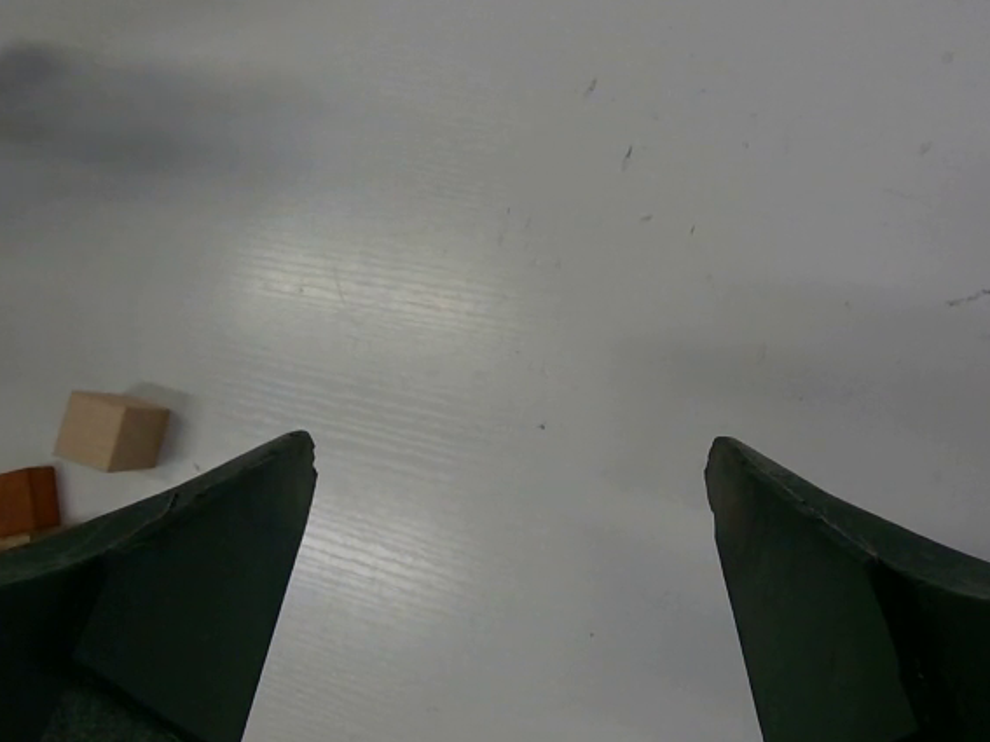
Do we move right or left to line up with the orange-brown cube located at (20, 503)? left
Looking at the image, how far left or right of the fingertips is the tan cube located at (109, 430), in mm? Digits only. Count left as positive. +178
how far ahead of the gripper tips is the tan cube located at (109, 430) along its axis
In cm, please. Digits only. 8.3
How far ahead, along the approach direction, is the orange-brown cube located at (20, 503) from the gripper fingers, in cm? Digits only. 6.8
